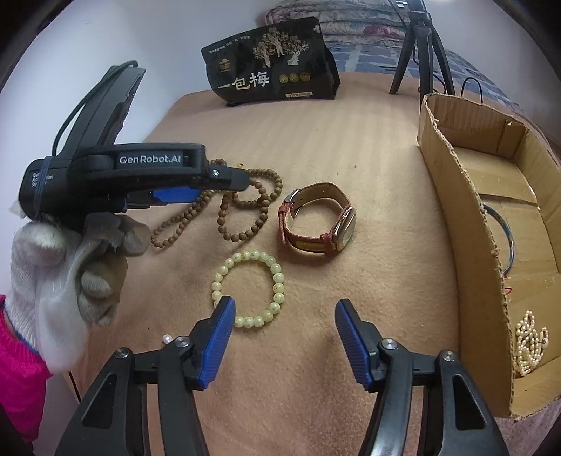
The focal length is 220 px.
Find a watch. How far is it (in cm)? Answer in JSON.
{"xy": [333, 241], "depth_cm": 14.2}
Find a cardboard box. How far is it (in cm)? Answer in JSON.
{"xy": [454, 140], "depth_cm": 16.3}
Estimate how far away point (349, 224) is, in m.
0.14
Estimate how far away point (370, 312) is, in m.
0.13
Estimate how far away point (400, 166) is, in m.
0.18
